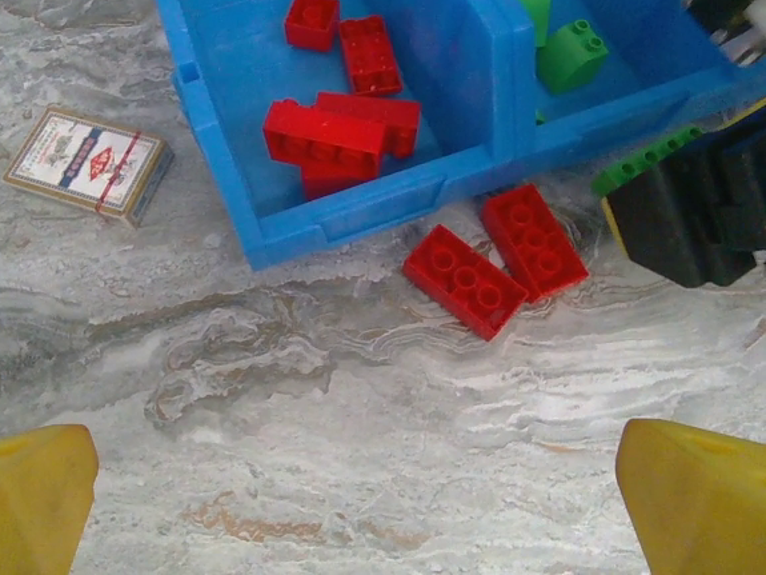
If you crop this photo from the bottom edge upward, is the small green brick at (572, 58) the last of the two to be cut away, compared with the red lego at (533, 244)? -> Yes.
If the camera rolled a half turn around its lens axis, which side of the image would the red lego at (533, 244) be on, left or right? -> Left.
